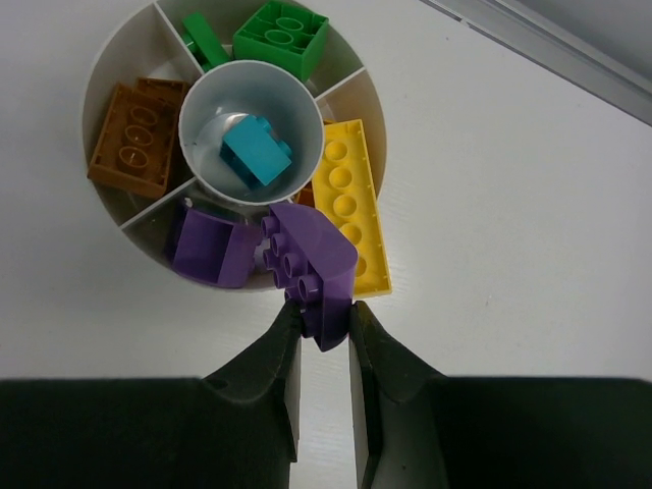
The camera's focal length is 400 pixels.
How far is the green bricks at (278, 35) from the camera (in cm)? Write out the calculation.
Physical size ≈ 4.0 cm
Edges: (243, 23), (322, 51)
Apparent size = √((322 - 243)² + (51 - 23)²) = 84 px
Depth = focal length · physical size / apparent size = 400 · 4.0 / 84 = 19.0 cm
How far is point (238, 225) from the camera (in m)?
0.191
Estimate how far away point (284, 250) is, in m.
0.149
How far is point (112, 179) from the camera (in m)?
0.175
